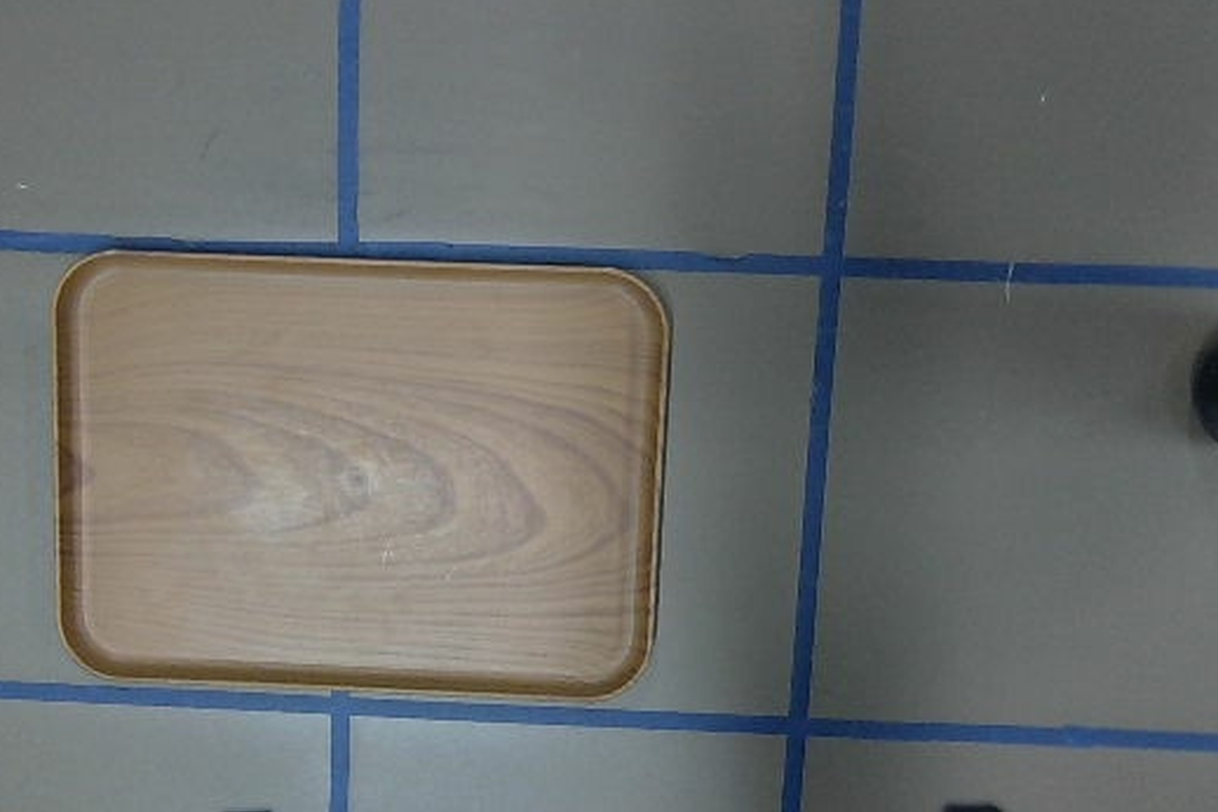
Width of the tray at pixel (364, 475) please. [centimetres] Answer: 22.1
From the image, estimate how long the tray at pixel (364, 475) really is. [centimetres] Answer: 30.9
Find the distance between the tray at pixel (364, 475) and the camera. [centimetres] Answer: 55.9
